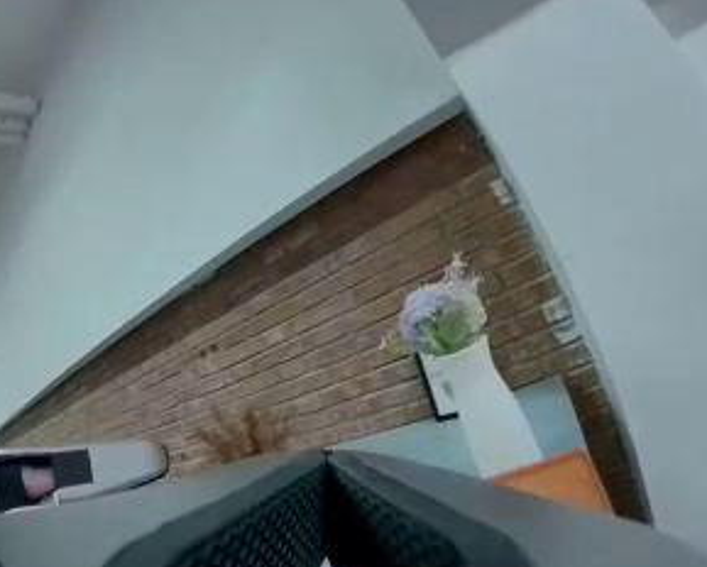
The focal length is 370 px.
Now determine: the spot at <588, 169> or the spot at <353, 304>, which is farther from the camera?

The spot at <353, 304>.

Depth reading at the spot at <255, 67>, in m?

0.947 m.

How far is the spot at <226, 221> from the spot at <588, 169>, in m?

0.896 m.

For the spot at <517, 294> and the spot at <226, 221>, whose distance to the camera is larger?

The spot at <226, 221>.

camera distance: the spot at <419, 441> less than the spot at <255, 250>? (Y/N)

Y.

